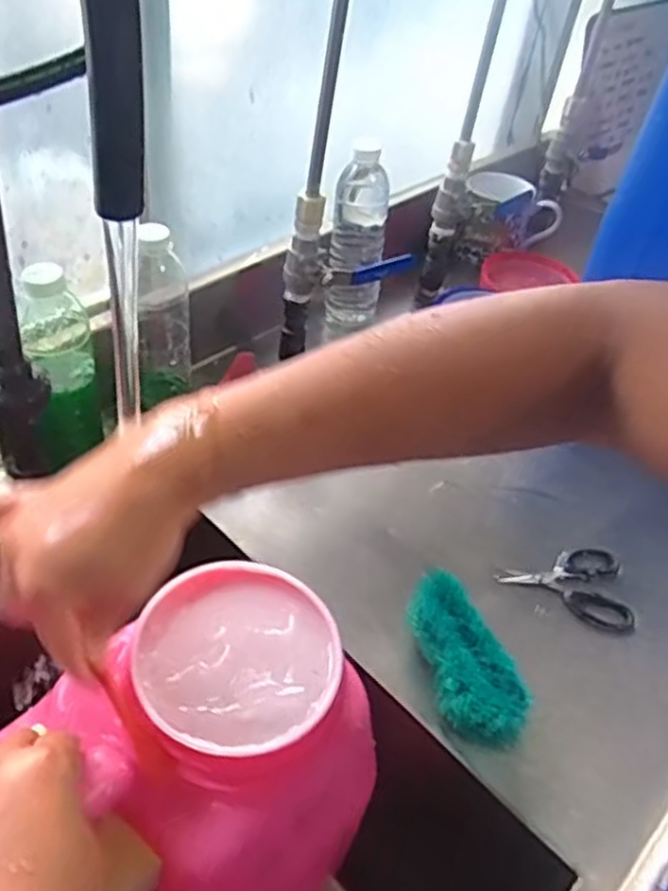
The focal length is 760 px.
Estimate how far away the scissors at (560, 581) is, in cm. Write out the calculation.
Edges: (504, 572), (632, 634)
Real span parallel to the image plane: about 11.9 cm
Apparent span = sqrt((632 - 504)^2 + (634 - 572)^2) = 142 px
Depth = focal length * real span / apparent span = 760 * 11.9 / 142 = 63.7 cm
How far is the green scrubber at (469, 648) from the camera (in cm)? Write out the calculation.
Edges: (422, 577), (508, 749)
Real span parallel to the image plane: about 14.2 cm
Apparent span = sqrt((508 - 422)^2 + (749 - 577)^2) = 192 px
Depth = focal length * real span / apparent span = 760 * 14.2 / 192 = 56.2 cm
